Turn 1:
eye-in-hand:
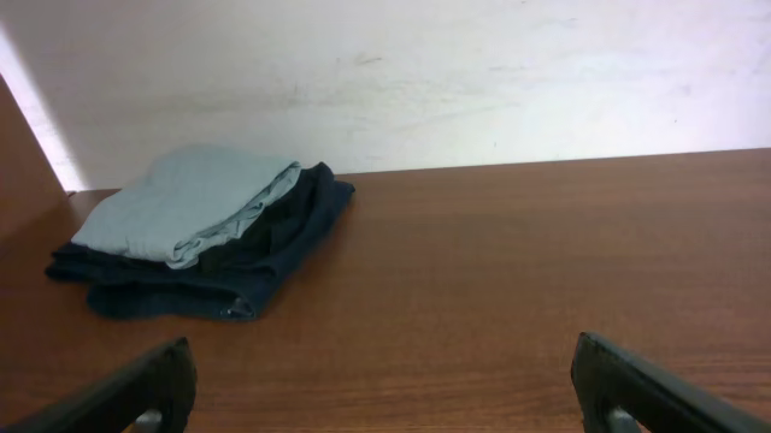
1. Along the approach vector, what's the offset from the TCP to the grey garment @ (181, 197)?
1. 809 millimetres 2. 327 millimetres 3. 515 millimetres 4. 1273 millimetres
2.
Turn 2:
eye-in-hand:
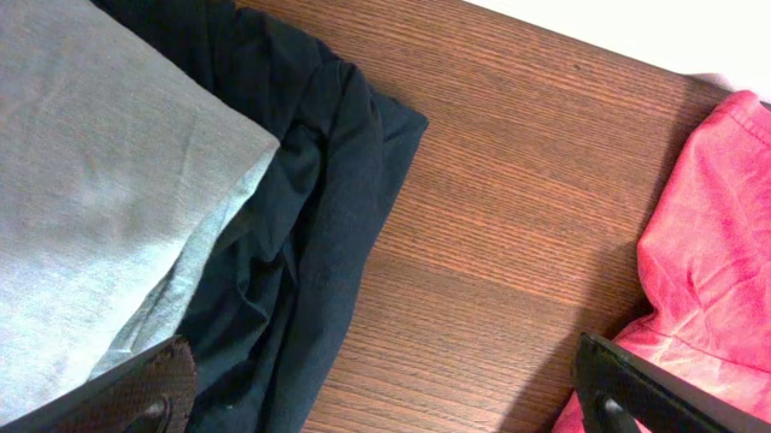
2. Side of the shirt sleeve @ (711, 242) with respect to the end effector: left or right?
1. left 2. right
2.
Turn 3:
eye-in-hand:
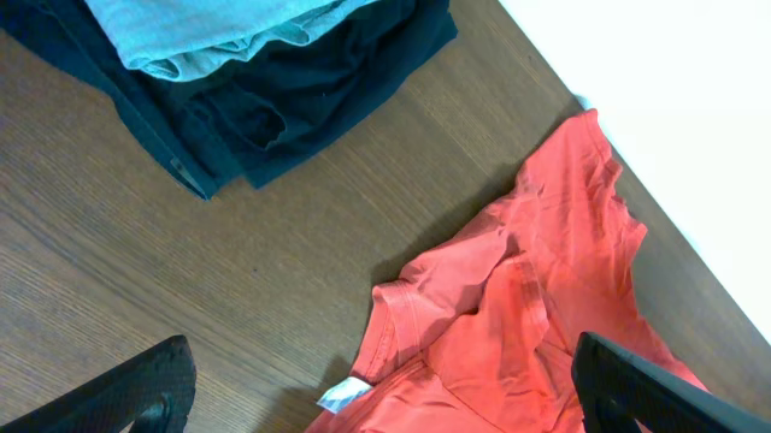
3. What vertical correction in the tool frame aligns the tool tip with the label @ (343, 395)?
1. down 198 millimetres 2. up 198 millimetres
1.
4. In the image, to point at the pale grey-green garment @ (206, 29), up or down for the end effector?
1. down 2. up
2.
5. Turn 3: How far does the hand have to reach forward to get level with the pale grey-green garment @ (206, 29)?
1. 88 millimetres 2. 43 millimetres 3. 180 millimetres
3.
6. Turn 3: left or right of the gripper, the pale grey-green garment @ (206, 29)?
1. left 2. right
1.
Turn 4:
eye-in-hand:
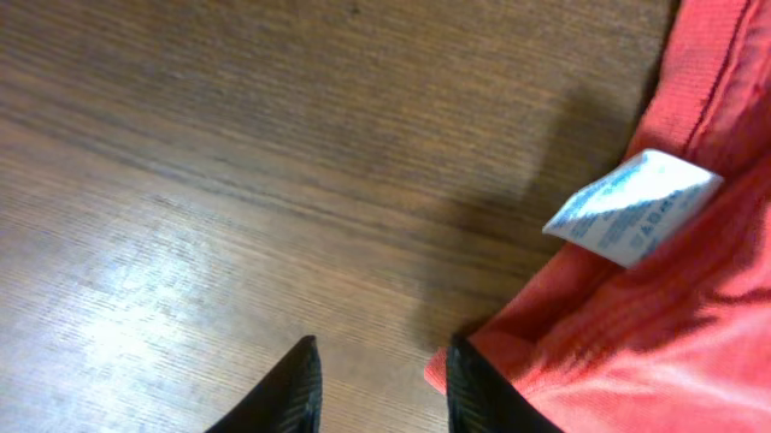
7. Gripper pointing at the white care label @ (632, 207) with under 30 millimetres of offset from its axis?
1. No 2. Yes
1.
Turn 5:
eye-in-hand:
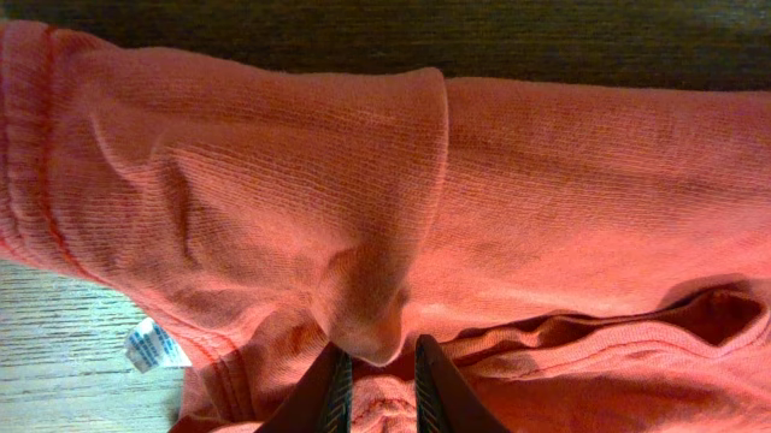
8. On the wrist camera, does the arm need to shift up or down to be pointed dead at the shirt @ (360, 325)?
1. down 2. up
2.
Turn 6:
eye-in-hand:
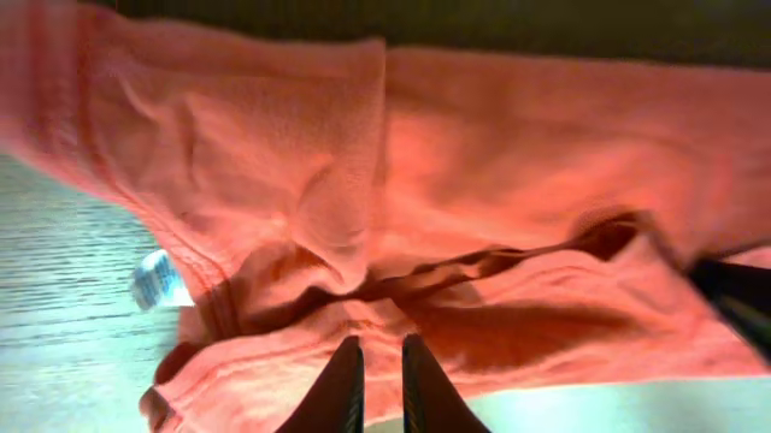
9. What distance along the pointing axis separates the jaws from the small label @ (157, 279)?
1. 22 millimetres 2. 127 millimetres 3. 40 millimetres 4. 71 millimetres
3.
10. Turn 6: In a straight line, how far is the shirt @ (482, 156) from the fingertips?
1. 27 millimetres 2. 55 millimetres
2.
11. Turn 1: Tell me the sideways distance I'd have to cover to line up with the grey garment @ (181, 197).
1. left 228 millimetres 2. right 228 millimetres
1.
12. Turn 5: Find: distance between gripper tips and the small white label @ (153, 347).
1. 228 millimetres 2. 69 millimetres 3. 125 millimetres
2.
